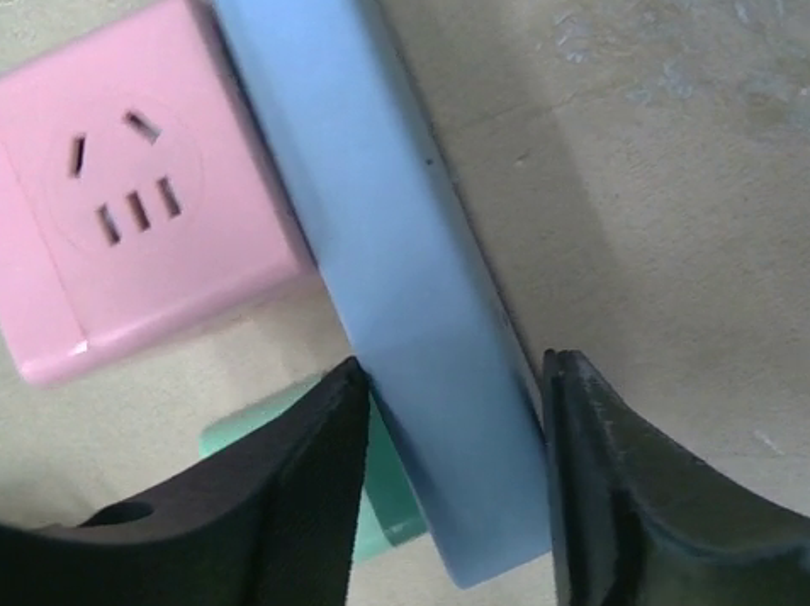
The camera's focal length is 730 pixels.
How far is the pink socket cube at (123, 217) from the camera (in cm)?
14.1
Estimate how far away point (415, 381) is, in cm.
14.4
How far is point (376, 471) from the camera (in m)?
0.149
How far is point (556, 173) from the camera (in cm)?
17.2
